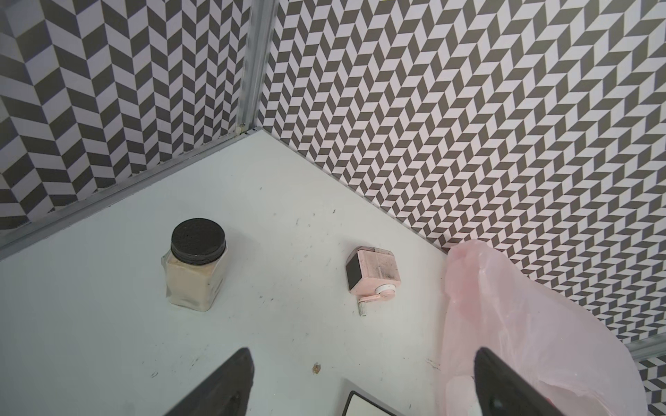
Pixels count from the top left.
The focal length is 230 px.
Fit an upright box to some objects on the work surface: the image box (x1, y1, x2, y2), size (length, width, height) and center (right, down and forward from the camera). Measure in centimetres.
1. jar with black lid: [162, 218, 228, 312], [5.1, 4.2, 10.1], [-14.7, 6.6, 26.4] cm
2. pink pencil sharpener: [346, 246, 401, 316], [7.7, 7.1, 6.1], [5.9, 11.5, 38.2] cm

